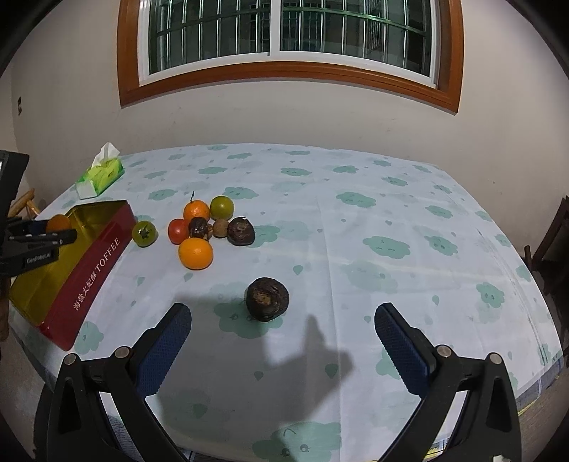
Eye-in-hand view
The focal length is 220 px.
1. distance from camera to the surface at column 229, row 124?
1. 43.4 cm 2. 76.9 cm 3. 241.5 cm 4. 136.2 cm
2
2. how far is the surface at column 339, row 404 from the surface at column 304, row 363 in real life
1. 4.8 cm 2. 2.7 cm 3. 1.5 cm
1
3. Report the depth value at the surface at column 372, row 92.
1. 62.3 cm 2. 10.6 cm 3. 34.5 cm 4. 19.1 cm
1
